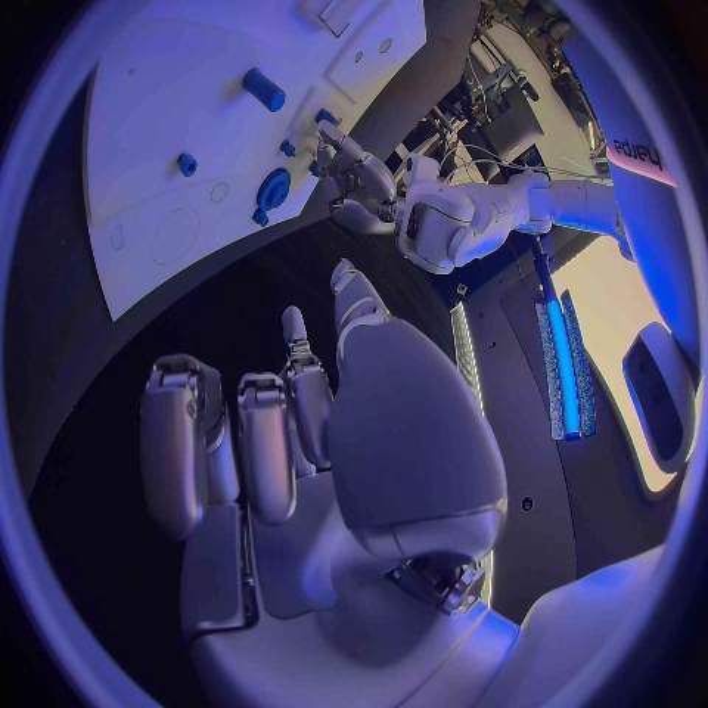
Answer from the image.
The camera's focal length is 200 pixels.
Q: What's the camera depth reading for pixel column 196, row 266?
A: 23.6 cm.
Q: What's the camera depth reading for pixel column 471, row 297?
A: 240.8 cm.
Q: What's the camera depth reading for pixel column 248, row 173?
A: 18.8 cm.
